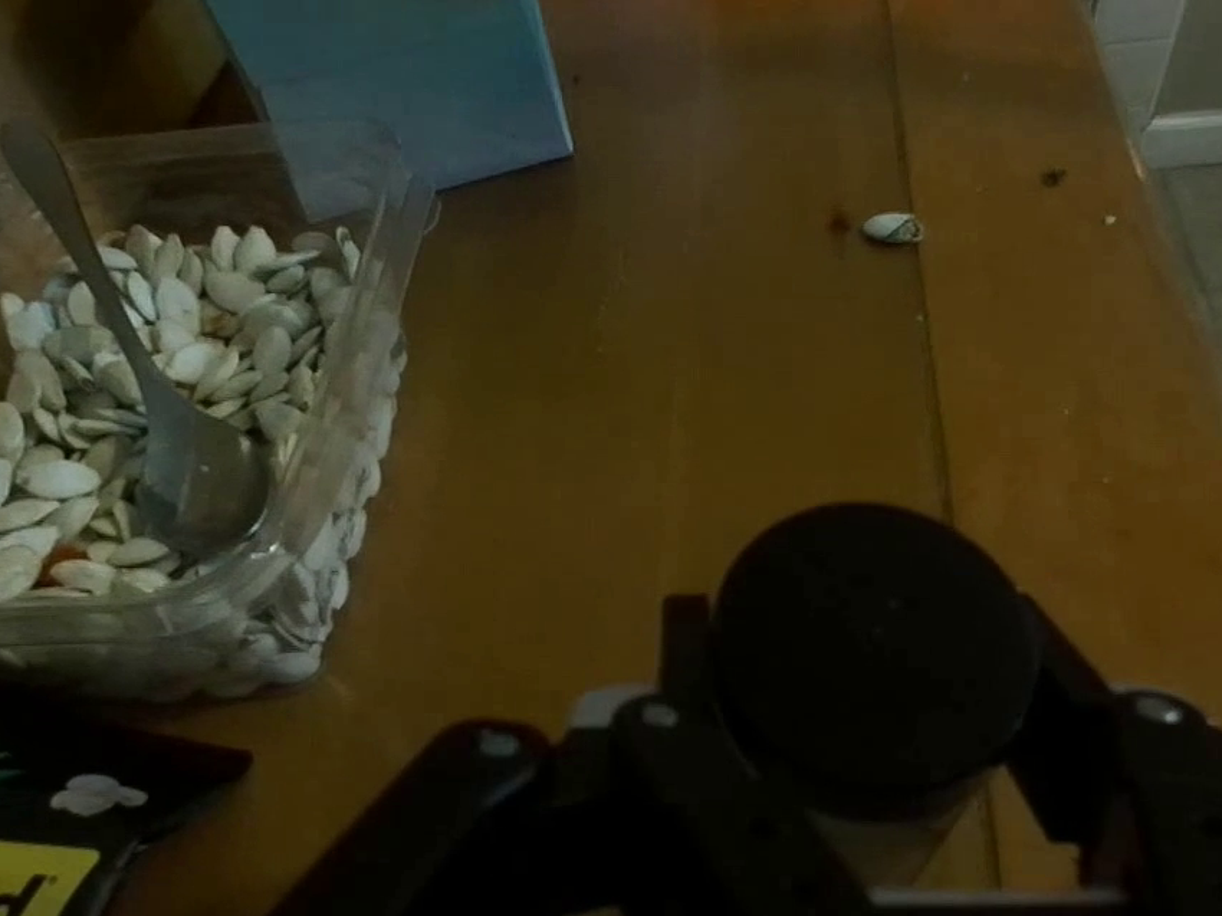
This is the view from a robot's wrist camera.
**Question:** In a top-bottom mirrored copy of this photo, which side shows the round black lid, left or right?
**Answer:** right

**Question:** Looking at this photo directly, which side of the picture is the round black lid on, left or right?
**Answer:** right

